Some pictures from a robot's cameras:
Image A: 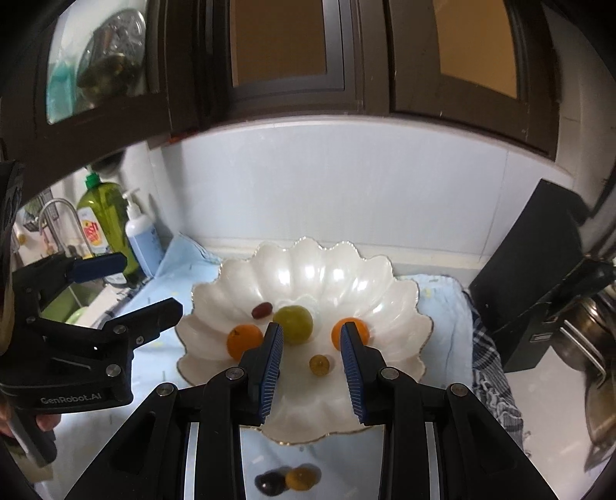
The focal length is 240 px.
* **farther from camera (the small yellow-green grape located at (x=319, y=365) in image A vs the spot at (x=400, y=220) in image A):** the spot at (x=400, y=220) in image A
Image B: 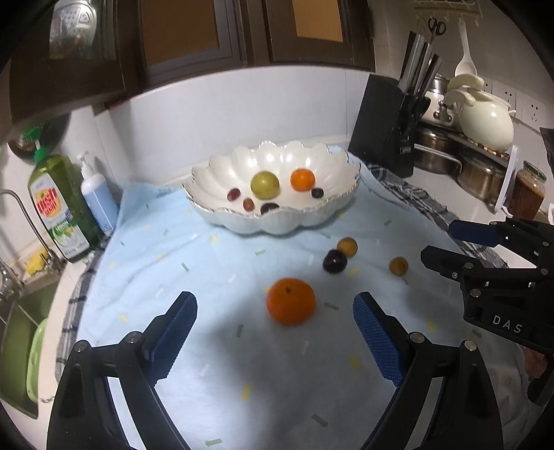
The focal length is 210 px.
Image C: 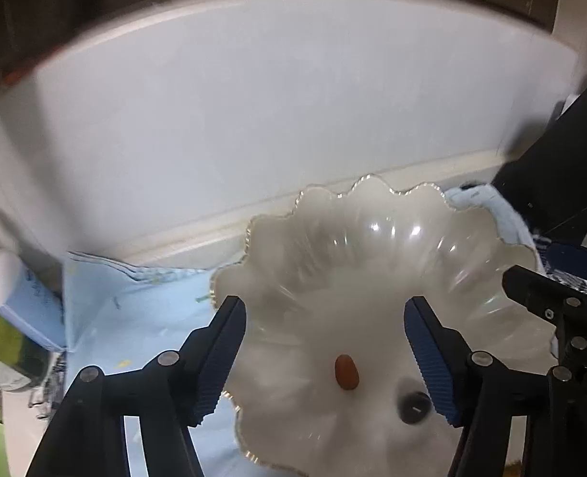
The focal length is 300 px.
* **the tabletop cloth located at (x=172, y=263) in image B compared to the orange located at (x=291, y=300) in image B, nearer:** the orange
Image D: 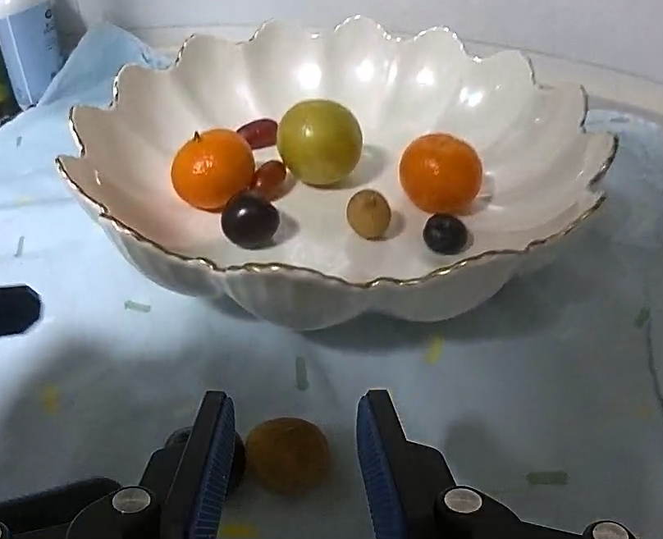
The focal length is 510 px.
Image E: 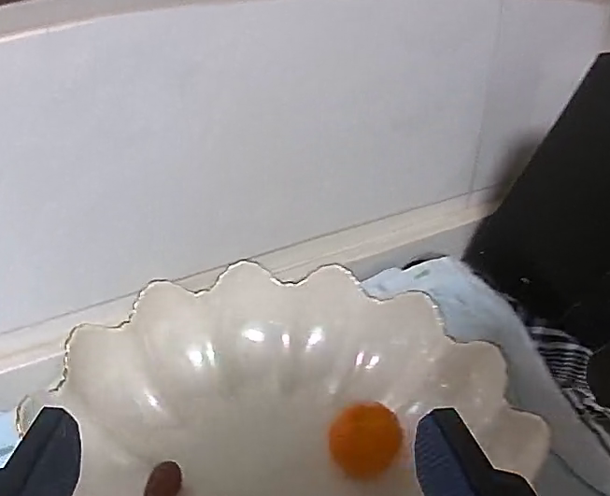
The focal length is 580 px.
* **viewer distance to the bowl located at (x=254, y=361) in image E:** 37.2 centimetres
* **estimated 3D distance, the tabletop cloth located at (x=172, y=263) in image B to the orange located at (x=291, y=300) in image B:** 17.6 centimetres
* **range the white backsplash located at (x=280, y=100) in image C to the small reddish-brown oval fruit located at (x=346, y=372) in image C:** 21.5 centimetres
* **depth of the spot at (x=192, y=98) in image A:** 28.0 centimetres
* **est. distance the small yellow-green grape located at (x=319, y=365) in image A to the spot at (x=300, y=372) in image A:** 2.8 centimetres
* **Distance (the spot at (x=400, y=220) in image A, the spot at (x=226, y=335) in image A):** 28.8 centimetres
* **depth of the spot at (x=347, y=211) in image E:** 43.6 centimetres
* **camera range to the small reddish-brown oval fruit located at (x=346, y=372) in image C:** 20.6 centimetres
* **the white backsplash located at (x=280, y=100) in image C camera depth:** 21.1 centimetres
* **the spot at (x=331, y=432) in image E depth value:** 31.8 centimetres
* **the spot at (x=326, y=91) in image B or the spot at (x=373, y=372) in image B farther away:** the spot at (x=326, y=91) in image B
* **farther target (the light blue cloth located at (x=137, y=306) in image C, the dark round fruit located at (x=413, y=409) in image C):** the light blue cloth
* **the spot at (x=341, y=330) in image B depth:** 17.6 centimetres
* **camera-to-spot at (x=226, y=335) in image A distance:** 27.7 centimetres
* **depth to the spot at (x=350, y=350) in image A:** 9.5 centimetres
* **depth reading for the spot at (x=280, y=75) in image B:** 36.2 centimetres
